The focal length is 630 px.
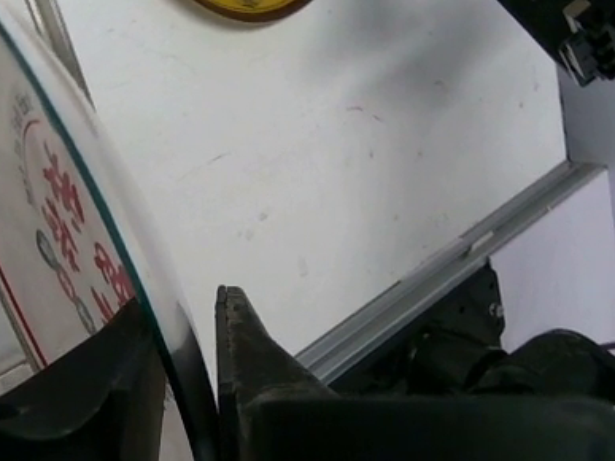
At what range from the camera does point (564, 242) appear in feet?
2.094

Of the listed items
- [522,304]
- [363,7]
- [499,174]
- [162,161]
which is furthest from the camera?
[522,304]

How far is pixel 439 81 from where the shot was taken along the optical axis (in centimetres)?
48.9

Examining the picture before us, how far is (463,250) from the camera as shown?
539 mm

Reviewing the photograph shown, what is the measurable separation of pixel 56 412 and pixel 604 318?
0.741 meters

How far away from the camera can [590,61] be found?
0.328 metres

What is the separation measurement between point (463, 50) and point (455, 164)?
8.8 centimetres

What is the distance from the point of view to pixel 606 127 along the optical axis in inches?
25.18

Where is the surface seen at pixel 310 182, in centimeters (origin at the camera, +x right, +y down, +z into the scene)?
(0.1, -3.3, 42.6)

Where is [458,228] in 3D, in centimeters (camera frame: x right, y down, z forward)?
(12.2, -0.2, 53.7)

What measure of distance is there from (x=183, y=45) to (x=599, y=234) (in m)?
0.502

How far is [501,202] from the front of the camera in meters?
0.570

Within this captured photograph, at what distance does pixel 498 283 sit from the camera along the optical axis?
22.51 inches

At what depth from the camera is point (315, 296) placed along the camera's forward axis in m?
0.449

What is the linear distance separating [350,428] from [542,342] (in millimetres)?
443

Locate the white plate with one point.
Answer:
(21, 159)

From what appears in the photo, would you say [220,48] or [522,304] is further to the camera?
[522,304]

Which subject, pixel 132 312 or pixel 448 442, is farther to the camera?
pixel 132 312
